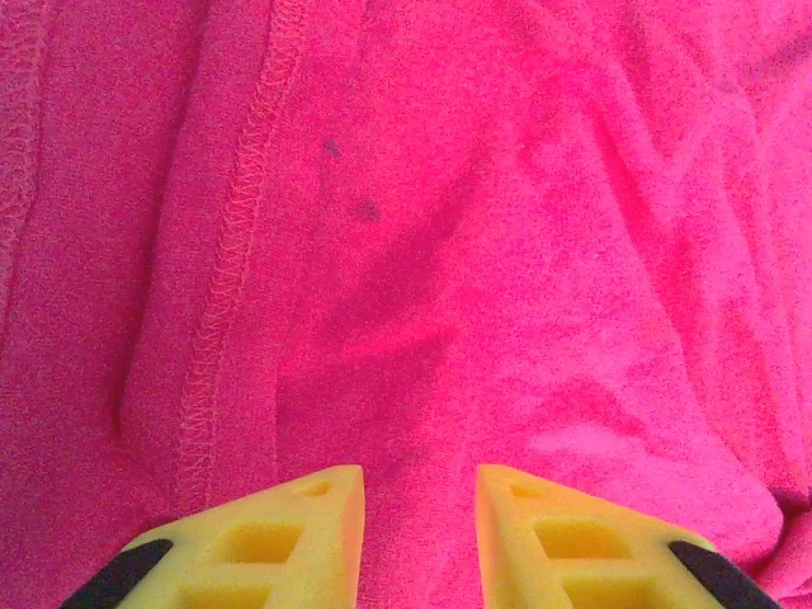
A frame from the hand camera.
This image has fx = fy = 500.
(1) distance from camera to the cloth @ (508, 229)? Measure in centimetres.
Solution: 14.8 cm.
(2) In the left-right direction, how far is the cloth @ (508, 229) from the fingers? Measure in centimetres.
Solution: Right by 2.6 cm.
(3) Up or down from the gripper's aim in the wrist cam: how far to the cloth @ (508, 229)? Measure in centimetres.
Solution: Up by 2.8 cm.
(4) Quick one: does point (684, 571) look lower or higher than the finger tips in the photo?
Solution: Lower.
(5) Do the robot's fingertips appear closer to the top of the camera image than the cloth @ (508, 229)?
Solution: No.
